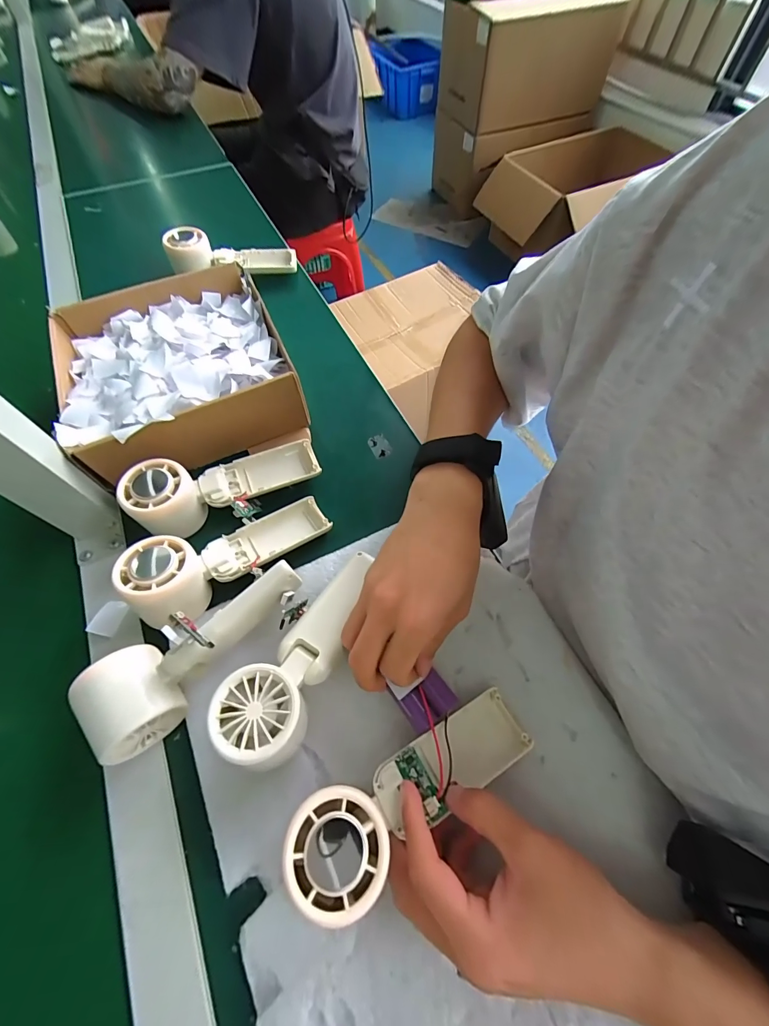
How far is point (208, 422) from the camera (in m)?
0.367
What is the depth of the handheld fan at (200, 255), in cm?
52.7
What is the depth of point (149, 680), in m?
0.256
